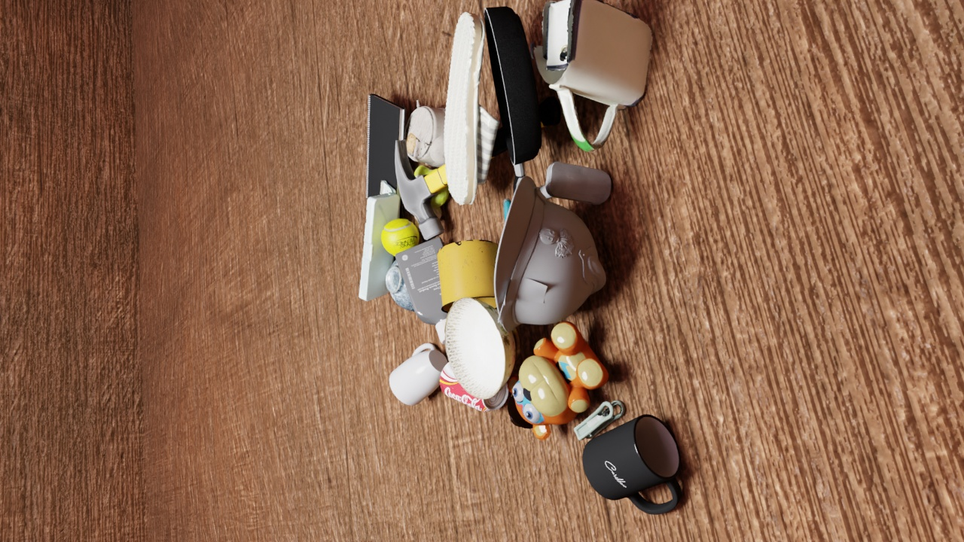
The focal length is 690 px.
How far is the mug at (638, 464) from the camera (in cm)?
82.4
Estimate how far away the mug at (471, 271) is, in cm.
105.6
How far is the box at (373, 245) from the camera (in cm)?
126.1
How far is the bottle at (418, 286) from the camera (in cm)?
113.7
